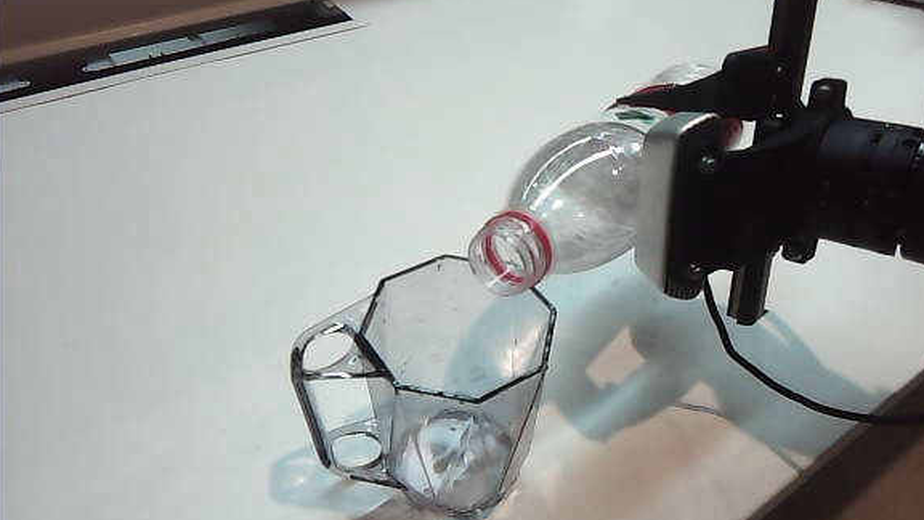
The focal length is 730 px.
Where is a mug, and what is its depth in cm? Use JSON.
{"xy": [449, 355], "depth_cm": 34.0}
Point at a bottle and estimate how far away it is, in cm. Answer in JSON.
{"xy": [567, 222], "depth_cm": 31.0}
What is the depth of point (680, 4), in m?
0.792
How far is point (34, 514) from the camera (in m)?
0.327
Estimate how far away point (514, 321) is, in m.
0.322
